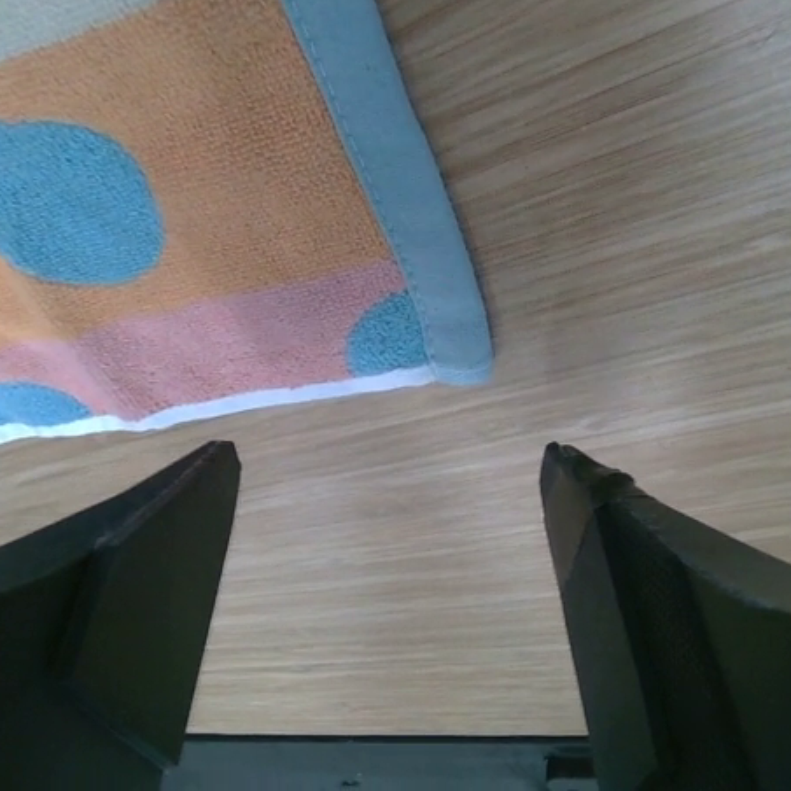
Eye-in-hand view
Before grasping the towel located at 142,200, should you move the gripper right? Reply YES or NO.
NO.
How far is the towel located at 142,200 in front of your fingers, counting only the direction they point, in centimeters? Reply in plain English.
To be level with the towel located at 142,200, the gripper must still advance 4.4 cm.
